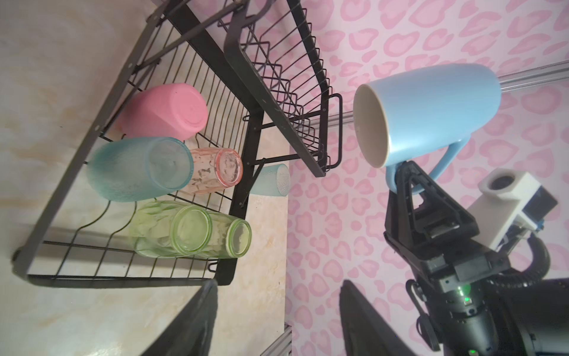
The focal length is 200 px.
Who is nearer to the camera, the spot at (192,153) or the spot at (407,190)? The spot at (407,190).
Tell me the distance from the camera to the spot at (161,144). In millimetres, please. ~217 millimetres.
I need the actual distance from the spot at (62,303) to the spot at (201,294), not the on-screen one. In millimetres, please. ~294 millimetres.
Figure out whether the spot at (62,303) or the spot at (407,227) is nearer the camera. The spot at (407,227).
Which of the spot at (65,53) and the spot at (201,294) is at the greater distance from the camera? The spot at (65,53).
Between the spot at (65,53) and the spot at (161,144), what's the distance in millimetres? ~191 millimetres.
